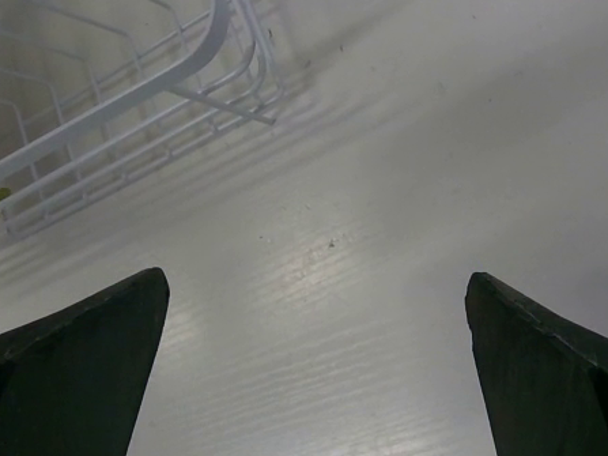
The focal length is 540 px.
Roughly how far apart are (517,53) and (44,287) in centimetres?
30.7

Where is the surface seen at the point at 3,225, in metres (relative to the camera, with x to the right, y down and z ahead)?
(-0.194, -0.002, 0.354)

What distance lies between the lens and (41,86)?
352 millimetres

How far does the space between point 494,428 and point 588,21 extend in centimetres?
20.5

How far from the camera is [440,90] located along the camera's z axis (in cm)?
26.1

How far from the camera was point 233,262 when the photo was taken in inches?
11.71

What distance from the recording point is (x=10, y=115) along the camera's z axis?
0.36 m

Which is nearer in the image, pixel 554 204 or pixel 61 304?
pixel 554 204

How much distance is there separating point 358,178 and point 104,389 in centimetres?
18.4

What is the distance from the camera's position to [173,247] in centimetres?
31.1

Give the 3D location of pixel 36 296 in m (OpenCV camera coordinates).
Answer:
(-0.169, 0.043, 0.346)

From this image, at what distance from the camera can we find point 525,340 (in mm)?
101

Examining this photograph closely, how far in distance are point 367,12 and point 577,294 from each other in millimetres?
174

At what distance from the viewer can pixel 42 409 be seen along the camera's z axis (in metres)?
0.09

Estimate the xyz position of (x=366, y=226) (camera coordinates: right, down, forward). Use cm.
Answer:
(3.2, -0.1, 27.1)

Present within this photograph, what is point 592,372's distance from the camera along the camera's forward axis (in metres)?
0.08

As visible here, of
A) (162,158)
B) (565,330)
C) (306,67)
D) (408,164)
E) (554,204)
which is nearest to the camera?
(565,330)

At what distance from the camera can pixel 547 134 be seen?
0.24 metres

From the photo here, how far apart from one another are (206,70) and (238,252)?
0.11m

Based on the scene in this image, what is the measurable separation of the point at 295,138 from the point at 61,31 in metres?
0.18

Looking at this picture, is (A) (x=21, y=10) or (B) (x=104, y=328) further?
(A) (x=21, y=10)

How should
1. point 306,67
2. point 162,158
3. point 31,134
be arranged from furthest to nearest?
point 31,134 → point 162,158 → point 306,67

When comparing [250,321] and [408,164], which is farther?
[250,321]
